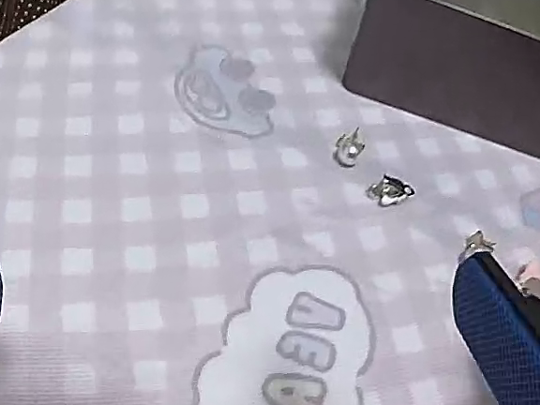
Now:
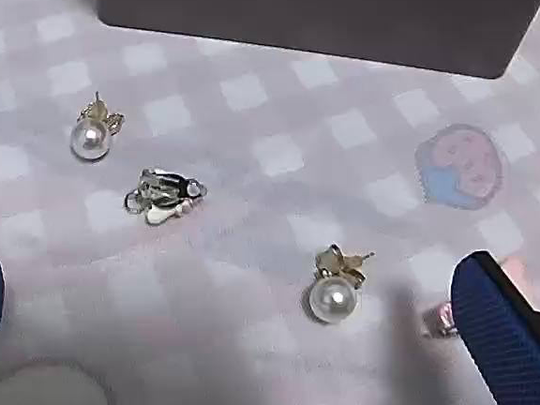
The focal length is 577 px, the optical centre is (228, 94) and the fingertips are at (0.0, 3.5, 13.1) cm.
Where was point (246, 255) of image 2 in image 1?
[430, 230]
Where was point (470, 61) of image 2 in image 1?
out of view
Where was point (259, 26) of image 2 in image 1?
[439, 112]
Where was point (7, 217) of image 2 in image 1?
[295, 188]
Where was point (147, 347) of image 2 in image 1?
[377, 267]
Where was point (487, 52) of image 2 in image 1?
out of view
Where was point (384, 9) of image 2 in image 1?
[513, 115]
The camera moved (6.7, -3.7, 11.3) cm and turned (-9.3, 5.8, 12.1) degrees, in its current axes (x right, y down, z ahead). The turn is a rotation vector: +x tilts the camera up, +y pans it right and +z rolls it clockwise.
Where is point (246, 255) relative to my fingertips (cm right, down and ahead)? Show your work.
In image 1: (430, 230)
Lens distortion: large, but it mostly cancels out here
With the camera's turn undone = (430, 230) rotated by (9.3, -5.8, -12.1) degrees = (377, 95)
Disparity in y = 95 − 255 = -160 px
Pixels from centre = 95 − 94 = 1 px
Depth = (focal length × move down − pixels from centre × move ahead) ÷ disparity = (577 × (-3.7) − 1 × 11.3) ÷ (-160) = (-2134.9 − 11.3) ÷ (-160) = -2146.2 ÷ (-160) = 13.4 cm
Right of the camera = (x − centre x) × depth ÷ focal length = (246 − 228) × 13.4 ÷ 577 = 0.4 cm
Down from the camera = (y − centre y) × depth ÷ focal length = (255 − 94) × 13.4 ÷ 577 = 3.7 cm
From the fingertips = (right, down, depth) − fingertips = (0.4, 3.7, 13.4) − (0.0, 3.5, 13.1) = (0.4, 0.2, 0.3) cm
Between the fingers? yes
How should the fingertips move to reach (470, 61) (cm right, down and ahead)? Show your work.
In image 1: out of view, so can't triangulate
Estimated depth ≈ 17.9 cm
Right of the camera ≈ 8.0 cm
Down from the camera ≈ -1.1 cm
From the fingertips = (right, down, depth) − fingertips = (8.0, -1.1, 17.9) − (0.0, 3.5, 13.1) = (8.0, -4.6, 4.8) cm
Between the fingers? no
